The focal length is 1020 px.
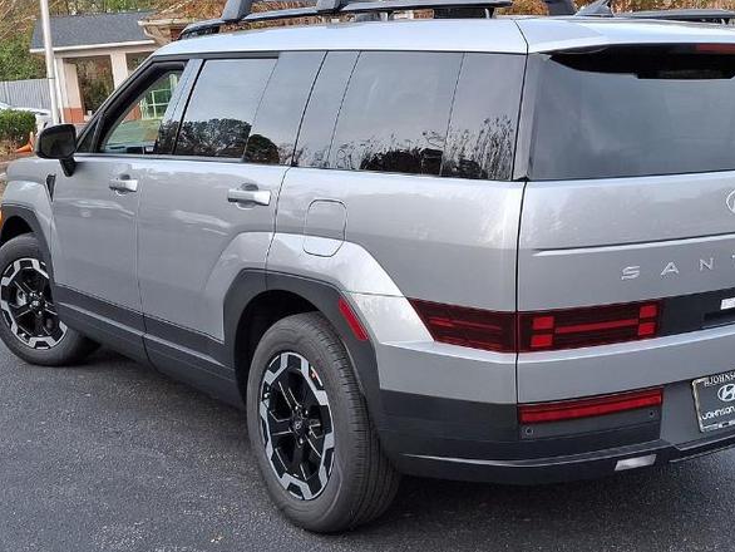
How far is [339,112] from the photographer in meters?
3.80

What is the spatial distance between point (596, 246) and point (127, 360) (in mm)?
3824

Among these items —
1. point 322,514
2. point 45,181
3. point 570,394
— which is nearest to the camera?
point 570,394

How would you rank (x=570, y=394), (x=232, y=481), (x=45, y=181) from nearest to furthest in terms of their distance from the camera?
1. (x=570, y=394)
2. (x=232, y=481)
3. (x=45, y=181)

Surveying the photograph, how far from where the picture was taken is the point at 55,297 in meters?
5.56

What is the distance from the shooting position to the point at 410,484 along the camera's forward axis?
4.26 m

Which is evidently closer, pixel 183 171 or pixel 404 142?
pixel 404 142

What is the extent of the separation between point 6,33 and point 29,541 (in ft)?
67.8

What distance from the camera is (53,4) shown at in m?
43.7

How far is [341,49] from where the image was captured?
3886 mm

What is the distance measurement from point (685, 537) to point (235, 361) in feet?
6.12

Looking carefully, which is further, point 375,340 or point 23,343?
point 23,343

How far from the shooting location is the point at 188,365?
4.48 metres

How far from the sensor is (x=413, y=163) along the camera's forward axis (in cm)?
343

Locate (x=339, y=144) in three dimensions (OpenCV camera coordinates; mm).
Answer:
(-103, -484, 3748)

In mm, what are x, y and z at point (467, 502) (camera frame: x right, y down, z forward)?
(400, 905, 4069)

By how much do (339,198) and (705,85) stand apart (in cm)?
133

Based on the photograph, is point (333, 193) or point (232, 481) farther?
point (232, 481)

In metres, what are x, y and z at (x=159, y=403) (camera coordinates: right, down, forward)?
(-1.09, 0.67, 5.41)

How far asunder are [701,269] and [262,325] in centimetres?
174

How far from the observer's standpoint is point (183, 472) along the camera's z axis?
4.47 meters

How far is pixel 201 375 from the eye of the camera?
4.41 metres

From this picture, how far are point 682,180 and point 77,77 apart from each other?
126 feet
